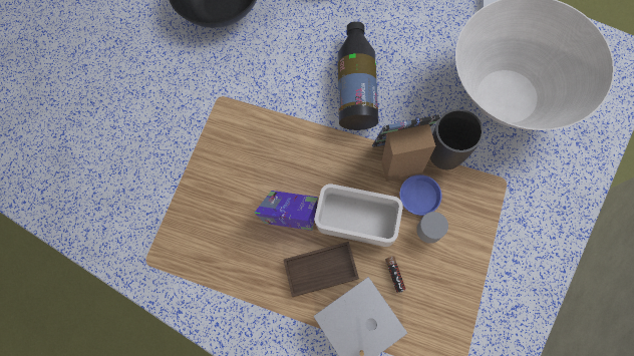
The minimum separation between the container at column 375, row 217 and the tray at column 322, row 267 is 0.5 centimeters.
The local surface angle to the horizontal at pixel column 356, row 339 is 0°.
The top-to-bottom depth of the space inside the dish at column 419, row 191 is 1.1 centimeters.
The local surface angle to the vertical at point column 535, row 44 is 28°.
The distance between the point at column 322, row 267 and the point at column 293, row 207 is 10.0 centimeters.
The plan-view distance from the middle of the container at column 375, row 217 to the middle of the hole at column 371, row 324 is 15.2 centimeters.
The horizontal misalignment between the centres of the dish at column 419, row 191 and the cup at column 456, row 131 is 8.3 centimeters.
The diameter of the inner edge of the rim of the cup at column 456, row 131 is 5.8 centimeters.
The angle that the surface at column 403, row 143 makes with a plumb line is 90°.
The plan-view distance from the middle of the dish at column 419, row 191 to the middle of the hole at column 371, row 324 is 20.1 centimeters.
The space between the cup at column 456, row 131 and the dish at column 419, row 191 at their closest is 2.3 centimeters.
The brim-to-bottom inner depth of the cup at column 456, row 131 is 9.4 centimeters.
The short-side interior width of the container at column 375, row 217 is 5.7 centimeters.
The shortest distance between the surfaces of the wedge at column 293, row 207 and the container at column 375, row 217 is 0.5 centimeters.
